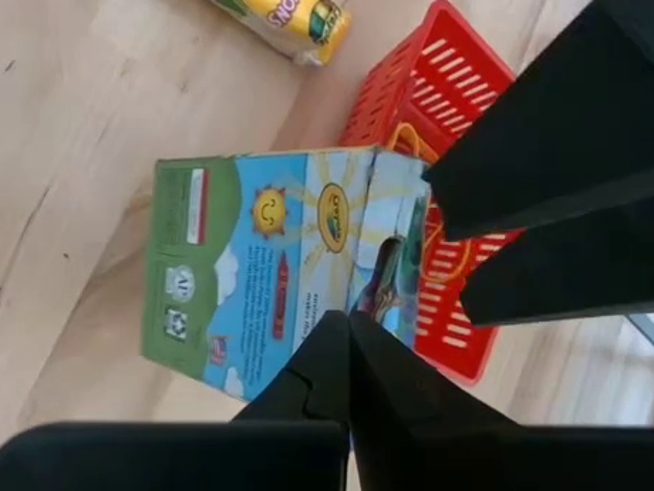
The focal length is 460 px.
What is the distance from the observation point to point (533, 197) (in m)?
0.069

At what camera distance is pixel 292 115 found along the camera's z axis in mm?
236

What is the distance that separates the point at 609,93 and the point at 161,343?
14.6 cm

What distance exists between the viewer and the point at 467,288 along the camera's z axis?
0.129 m

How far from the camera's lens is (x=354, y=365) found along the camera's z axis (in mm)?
85

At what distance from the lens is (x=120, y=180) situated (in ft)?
0.632

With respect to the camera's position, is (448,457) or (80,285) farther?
(80,285)

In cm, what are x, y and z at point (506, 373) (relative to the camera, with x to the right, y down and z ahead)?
(13.0, 9.3, 34.1)

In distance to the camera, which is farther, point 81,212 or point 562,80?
point 81,212

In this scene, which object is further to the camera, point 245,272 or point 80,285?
point 80,285

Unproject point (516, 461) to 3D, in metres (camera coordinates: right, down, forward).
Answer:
(0.015, 0.017, 0.036)

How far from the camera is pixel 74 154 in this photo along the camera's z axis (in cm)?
18.3

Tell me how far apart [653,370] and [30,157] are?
1.791 ft

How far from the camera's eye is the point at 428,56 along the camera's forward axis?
0.239 m

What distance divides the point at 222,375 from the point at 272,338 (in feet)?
0.081

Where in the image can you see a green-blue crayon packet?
[262, 262]

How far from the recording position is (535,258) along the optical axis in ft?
0.421
